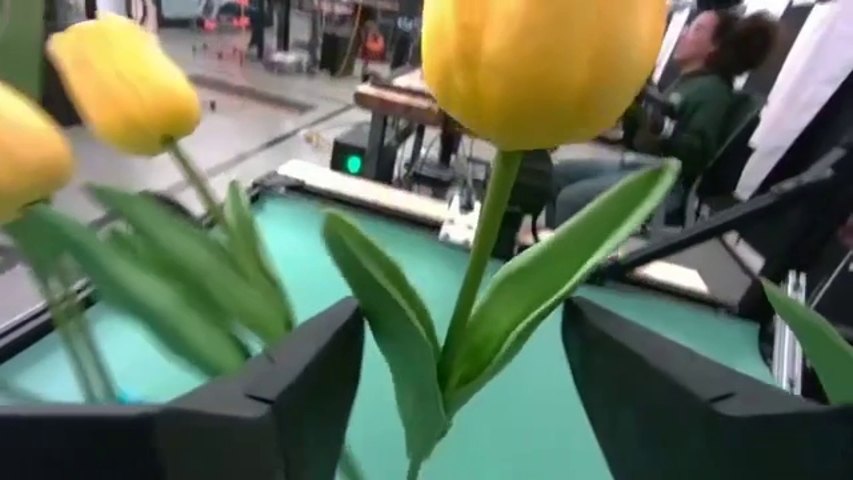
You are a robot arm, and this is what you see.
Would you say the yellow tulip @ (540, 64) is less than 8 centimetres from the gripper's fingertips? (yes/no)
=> yes
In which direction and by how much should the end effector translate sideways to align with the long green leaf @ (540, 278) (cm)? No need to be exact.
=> right: 2 centimetres
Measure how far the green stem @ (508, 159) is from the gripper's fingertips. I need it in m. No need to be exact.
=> approx. 0.04 metres
